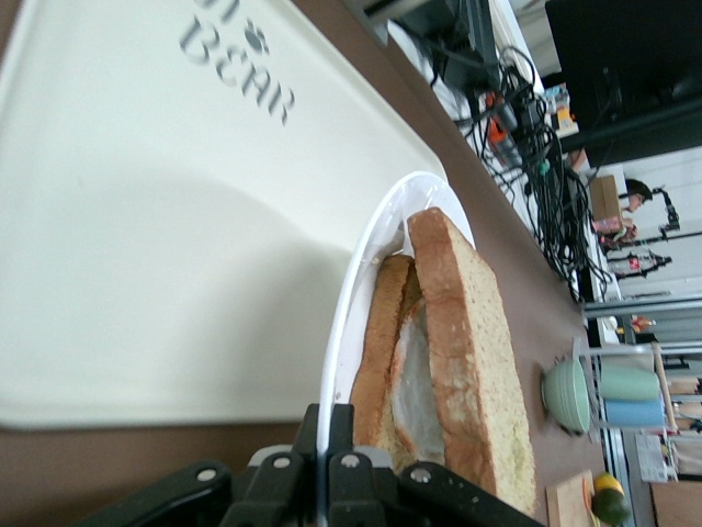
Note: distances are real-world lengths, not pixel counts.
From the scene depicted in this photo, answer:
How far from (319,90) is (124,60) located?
0.496 feet

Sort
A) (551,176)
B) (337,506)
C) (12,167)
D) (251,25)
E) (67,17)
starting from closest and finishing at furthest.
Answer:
(337,506) → (12,167) → (67,17) → (251,25) → (551,176)

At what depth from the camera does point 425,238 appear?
0.201 m

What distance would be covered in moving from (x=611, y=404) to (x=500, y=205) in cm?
58.8

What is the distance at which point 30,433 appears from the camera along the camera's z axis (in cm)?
14.3

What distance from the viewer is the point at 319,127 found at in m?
0.306

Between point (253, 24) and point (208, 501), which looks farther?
point (253, 24)

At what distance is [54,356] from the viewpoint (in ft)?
0.488

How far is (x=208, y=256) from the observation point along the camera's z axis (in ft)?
0.691

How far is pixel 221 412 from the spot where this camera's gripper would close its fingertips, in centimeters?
6.5

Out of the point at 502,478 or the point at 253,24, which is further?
the point at 253,24

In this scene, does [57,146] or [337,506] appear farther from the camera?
[57,146]

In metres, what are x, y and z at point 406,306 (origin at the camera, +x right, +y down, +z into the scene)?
(0.025, 0.018, 0.203)

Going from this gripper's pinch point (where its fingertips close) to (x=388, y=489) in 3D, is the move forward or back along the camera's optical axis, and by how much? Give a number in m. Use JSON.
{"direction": "back", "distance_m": 0.053}

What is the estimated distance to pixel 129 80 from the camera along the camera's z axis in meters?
0.192

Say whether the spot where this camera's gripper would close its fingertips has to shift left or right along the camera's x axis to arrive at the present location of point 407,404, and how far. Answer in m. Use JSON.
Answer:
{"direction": "right", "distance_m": 0.033}

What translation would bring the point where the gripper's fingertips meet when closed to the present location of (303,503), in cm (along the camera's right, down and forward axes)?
(-0.4, 0.3, -4.6)

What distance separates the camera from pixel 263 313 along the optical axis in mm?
233

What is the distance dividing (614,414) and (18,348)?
110.6 cm

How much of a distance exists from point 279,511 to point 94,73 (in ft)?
0.616

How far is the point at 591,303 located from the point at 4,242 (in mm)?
1431

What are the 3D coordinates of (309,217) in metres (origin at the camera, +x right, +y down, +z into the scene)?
(-0.029, -0.033, 0.279)

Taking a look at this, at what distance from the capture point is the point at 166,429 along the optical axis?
0.180 meters

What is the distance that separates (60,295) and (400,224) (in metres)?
0.148

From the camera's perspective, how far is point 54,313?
0.151 m

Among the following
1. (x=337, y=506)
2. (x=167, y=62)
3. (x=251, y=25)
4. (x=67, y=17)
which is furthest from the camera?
(x=251, y=25)

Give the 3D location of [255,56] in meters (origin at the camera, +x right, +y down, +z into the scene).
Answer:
(-0.062, -0.132, 0.264)
